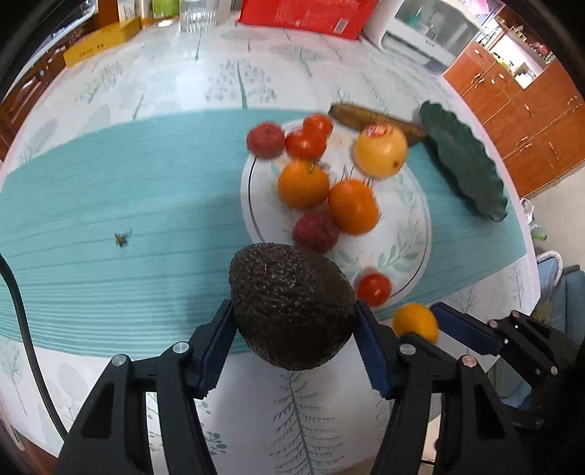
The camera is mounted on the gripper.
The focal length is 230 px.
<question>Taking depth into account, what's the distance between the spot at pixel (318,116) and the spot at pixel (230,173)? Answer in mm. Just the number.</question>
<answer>103</answer>
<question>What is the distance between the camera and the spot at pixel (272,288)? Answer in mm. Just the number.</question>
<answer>90</answer>
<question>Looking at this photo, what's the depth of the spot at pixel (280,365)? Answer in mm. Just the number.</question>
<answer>96</answer>
